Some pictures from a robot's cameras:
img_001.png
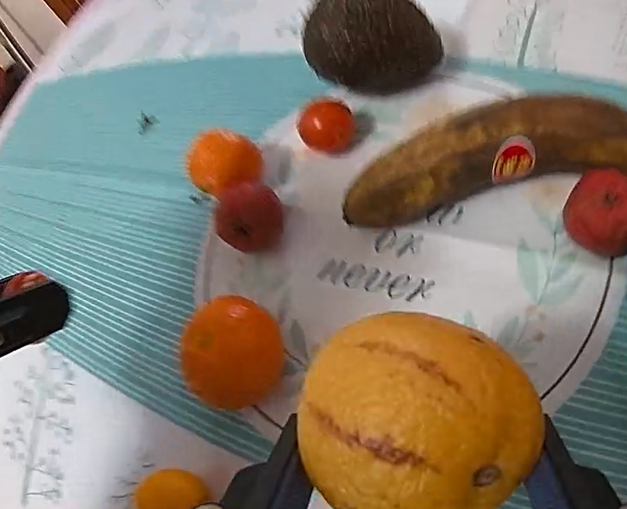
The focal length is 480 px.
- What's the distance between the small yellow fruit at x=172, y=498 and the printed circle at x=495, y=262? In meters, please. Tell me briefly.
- About 0.167 m, straight-line.
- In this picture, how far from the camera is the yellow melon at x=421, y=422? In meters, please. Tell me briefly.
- Somewhere near 0.077 m.
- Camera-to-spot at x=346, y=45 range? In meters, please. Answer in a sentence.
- The depth is 0.215 m.
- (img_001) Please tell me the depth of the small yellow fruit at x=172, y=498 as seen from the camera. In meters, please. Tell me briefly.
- Somewhere near 0.173 m.
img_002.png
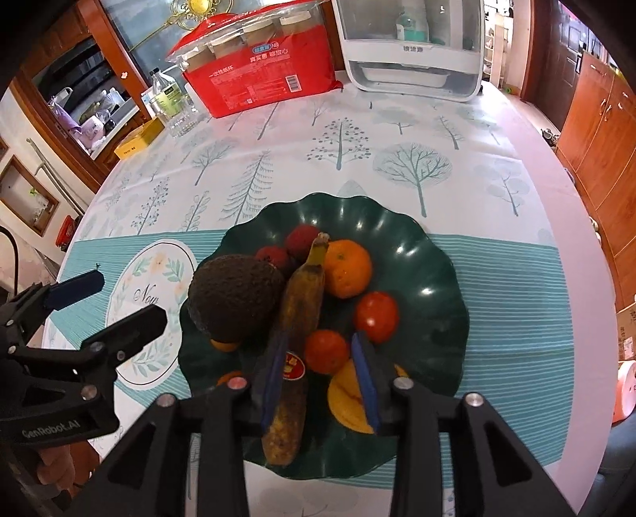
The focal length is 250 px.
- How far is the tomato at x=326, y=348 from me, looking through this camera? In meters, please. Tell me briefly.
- 0.147 m from the camera.
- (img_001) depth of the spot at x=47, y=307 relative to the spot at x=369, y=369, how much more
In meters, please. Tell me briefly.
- 0.066 m, approximately.
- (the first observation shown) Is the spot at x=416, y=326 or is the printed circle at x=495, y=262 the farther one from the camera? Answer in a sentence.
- The printed circle at x=495, y=262 is the more distant one.
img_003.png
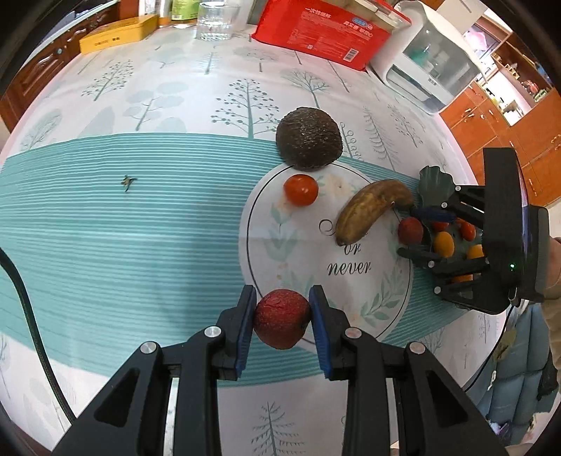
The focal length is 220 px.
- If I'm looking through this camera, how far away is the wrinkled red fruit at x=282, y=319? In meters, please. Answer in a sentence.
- The camera is 0.099 m from the wrinkled red fruit at x=282, y=319.
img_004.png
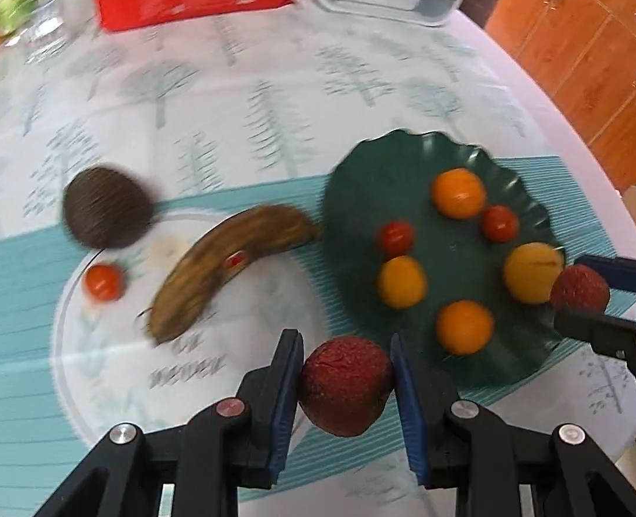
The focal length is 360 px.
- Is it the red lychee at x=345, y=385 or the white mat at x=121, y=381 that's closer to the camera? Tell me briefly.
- The red lychee, I think.
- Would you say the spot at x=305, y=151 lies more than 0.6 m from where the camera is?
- No
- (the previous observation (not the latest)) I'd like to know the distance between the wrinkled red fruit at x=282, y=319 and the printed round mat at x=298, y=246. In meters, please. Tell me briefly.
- Around 0.093 m, point to point.
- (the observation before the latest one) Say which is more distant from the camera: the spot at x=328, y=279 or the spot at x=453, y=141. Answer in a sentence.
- It would be the spot at x=453, y=141.
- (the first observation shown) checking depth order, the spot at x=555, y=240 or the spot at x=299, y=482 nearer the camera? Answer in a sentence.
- The spot at x=299, y=482 sits closer.
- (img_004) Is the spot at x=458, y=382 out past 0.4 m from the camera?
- No
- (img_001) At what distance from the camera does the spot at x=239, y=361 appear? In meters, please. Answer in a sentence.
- I'd say 0.178 m.
